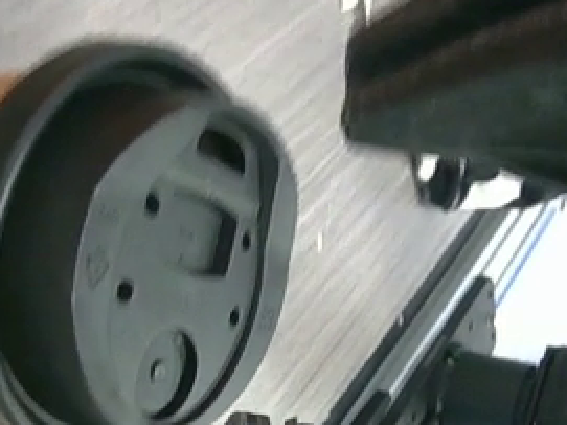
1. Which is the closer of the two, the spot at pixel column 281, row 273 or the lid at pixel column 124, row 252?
the lid at pixel column 124, row 252
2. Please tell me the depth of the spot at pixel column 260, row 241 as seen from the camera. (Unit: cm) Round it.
around 19cm
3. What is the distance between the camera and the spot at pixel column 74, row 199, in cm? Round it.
around 14cm
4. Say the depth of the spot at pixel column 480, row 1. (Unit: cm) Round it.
around 15cm
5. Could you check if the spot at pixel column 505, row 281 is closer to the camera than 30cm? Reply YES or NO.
NO
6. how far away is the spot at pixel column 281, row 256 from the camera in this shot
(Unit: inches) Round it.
around 8in
